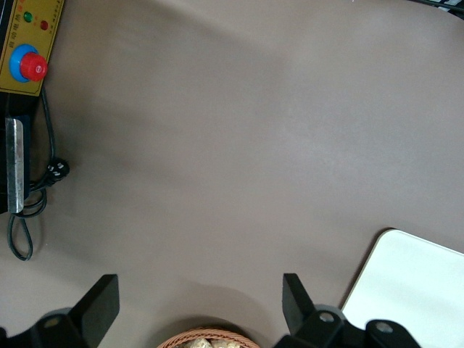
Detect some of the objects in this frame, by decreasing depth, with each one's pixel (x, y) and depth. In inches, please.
white rectangular board: [417, 283], 21.0 in
brown wicker basket: [198, 333], 20.7 in

